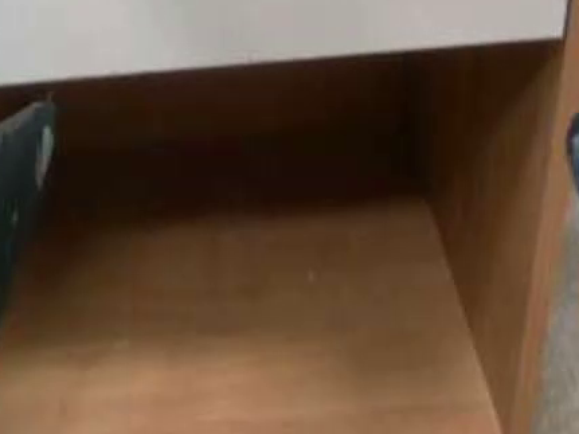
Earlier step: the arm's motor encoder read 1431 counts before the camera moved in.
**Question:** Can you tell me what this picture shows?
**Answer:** It shows the inside of an open wooden compartment, shadowed toward the back, with a pale panel above it and a dark object poking in at the left edge.

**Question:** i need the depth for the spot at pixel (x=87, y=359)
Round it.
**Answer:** Approx. 0.50 meters.

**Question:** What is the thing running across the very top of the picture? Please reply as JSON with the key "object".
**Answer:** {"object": "pale white or grey panel"}

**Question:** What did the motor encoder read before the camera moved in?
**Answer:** The motor encoder read 1431 counts.

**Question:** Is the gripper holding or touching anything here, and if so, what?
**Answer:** Nothing that can be seen

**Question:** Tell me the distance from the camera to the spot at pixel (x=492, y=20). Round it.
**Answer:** Approx. 0.28 meters.

